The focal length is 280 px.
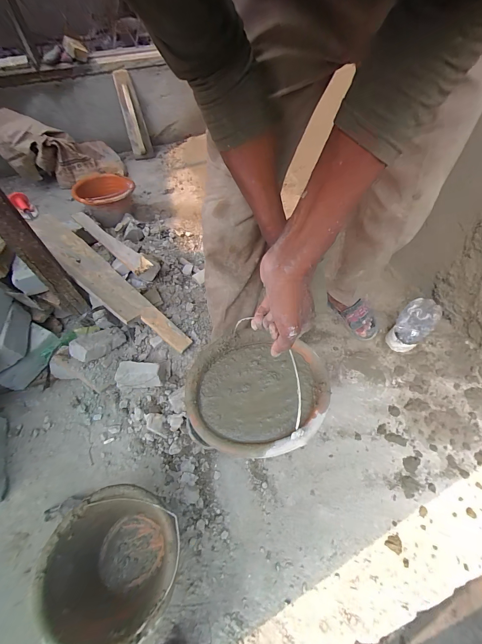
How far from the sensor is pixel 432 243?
955 mm

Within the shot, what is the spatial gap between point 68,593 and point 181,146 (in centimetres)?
215.3

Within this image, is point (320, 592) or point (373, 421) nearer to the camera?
point (320, 592)

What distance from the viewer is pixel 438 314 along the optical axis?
0.80 m

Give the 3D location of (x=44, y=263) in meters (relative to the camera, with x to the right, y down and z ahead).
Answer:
(-0.535, -0.158, 0.754)

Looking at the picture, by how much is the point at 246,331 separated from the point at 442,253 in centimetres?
80.6

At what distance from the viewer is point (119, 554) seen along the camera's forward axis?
0.65m

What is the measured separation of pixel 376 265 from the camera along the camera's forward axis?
82.0cm

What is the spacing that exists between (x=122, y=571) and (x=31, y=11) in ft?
7.16

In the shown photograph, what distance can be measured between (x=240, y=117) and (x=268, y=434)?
0.48m

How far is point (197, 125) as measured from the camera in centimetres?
176.8

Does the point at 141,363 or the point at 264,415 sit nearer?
the point at 264,415

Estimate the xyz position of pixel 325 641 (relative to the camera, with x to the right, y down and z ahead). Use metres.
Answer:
(0.178, 0.671, 0.580)

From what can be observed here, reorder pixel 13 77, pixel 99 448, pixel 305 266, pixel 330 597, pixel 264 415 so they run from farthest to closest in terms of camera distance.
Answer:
pixel 13 77 > pixel 99 448 > pixel 330 597 > pixel 264 415 > pixel 305 266

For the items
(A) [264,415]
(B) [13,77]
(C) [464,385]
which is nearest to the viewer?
(A) [264,415]

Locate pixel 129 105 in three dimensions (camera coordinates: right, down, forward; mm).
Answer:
(-648, -1254, 1604)

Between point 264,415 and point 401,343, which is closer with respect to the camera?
point 264,415

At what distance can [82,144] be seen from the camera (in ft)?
5.27

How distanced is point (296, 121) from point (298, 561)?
910 millimetres

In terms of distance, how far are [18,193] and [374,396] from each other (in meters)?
1.94

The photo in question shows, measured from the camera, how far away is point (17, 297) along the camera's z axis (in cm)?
90.7

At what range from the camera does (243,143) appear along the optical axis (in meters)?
0.39

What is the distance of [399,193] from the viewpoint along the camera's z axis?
0.56 meters
